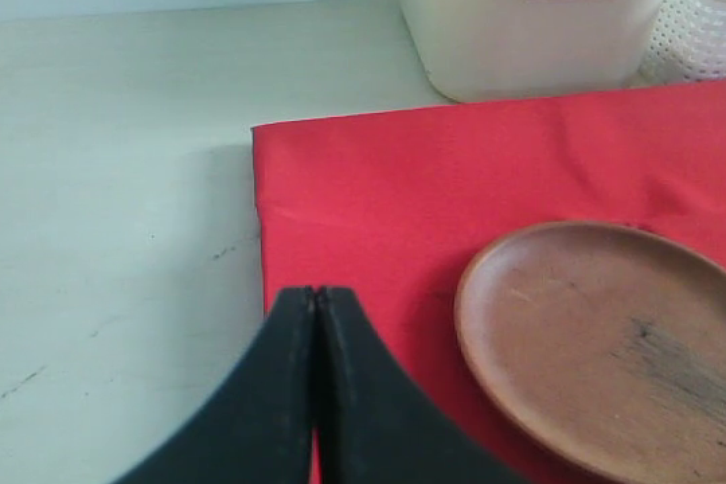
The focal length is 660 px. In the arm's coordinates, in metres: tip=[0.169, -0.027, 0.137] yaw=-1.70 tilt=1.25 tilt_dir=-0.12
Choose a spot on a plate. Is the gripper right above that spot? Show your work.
Plate: at (612, 351)
Where the gripper would land: below the picture
Gap right in the picture: about 0.125 m
Gap up in the picture: about 0.101 m
Picture right, in the arm's axes = (cos(yaw), sin(yaw)) = (cos(-1.70), sin(-1.70)) = (-0.129, -0.992)
Picture up, in the arm's axes = (-sin(yaw), cos(yaw)) = (0.992, -0.129)
Move = gap right * picture right + gap up * picture up = 0.125 * (-0.129, -0.992) + 0.101 * (0.992, -0.129) = (0.084, -0.137) m
Target = tip + move = (0.169, -0.027) + (0.084, -0.137) = (0.253, -0.164) m
Distance to move = sqrt(0.084^2 + (-0.137)^2) = 0.161 m
Lined up (within 0.02 m)? 0.161 >= 0.02, so no
